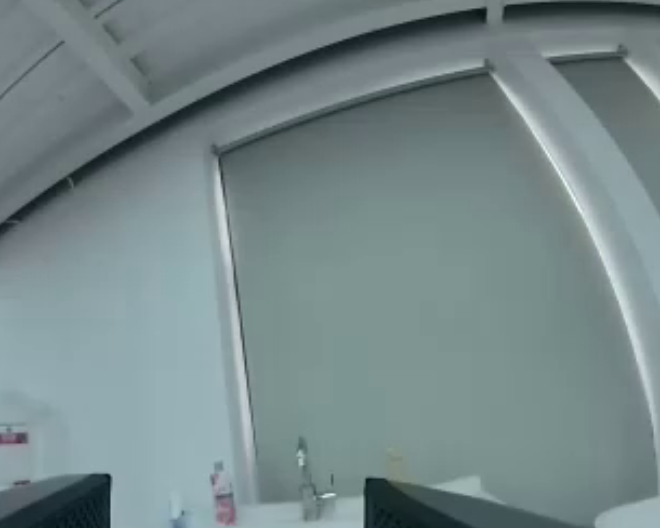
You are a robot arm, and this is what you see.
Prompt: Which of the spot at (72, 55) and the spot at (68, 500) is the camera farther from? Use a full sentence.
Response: From the camera's viewpoint, the farther of the spot at (72, 55) and the spot at (68, 500) is the spot at (72, 55).

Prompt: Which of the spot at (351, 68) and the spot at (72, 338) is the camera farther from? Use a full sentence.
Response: From the camera's viewpoint, the farther of the spot at (351, 68) and the spot at (72, 338) is the spot at (351, 68).

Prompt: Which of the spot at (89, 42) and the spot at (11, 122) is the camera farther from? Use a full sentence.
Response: From the camera's viewpoint, the farther of the spot at (89, 42) and the spot at (11, 122) is the spot at (11, 122).

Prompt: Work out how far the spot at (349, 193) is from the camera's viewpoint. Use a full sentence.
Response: Seen from the camera, the spot at (349, 193) lies at a depth of 150 centimetres.

